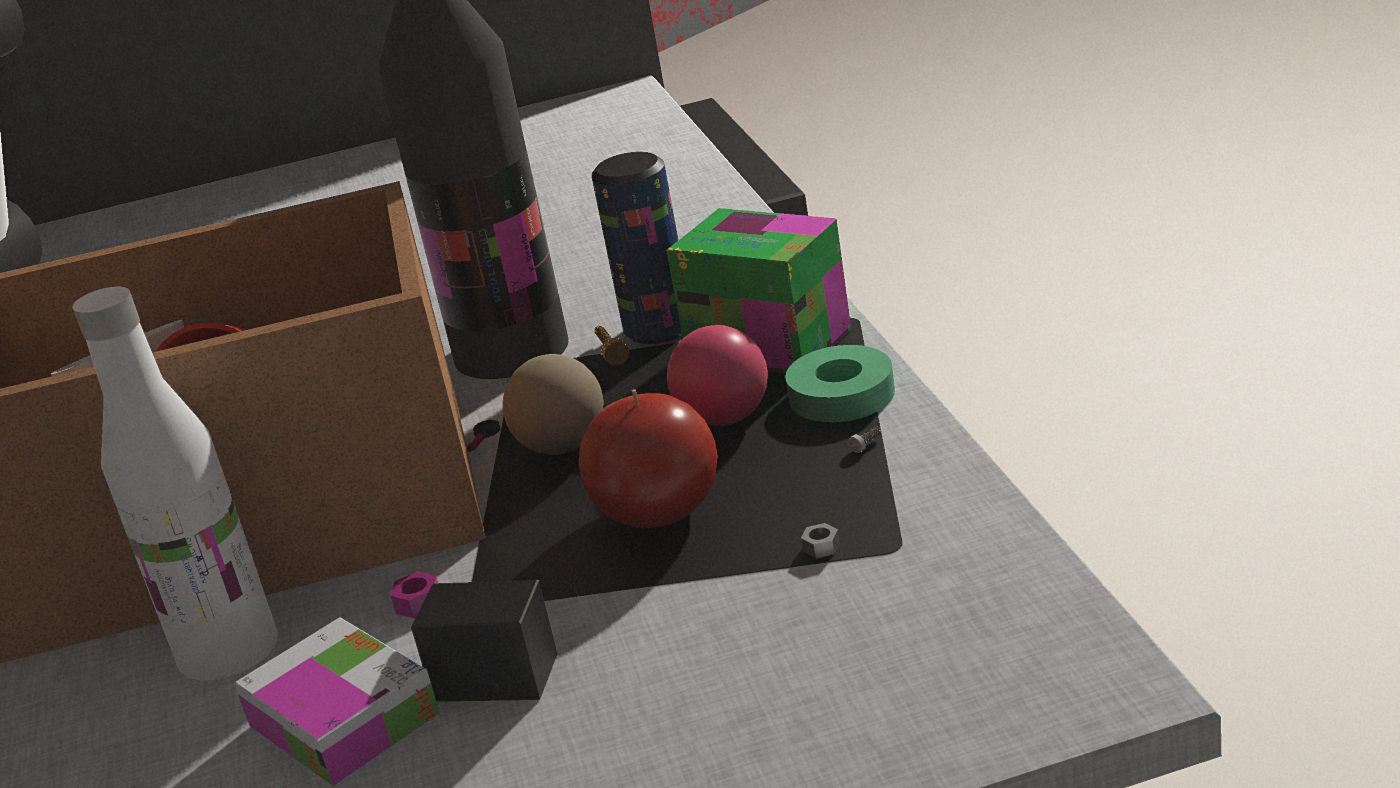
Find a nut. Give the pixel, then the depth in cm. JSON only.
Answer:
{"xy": [411, 593], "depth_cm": 104.1}

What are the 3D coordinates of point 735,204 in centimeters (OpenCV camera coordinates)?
(3.0, -16.3, 149.5)

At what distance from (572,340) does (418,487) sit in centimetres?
28.2

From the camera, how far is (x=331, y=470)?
3.422ft

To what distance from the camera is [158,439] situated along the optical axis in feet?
3.07

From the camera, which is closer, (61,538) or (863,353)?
(61,538)

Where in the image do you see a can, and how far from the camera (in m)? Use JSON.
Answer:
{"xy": [639, 243], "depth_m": 1.242}

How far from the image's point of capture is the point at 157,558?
3.160 feet

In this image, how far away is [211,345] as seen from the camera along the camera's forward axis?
39.09 inches

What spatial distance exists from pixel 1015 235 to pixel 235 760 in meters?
2.53

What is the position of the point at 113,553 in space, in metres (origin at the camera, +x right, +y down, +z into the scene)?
(-0.349, 0.095, 1.036)

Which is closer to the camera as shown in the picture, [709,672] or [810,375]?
[709,672]

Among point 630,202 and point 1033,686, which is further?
point 630,202

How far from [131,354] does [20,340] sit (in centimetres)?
28.4

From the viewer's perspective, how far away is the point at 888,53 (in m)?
4.30

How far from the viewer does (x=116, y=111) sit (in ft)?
5.62

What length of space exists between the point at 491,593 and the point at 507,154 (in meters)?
0.39

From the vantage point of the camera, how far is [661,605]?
99.5cm

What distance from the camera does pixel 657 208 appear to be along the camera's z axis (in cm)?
123.6
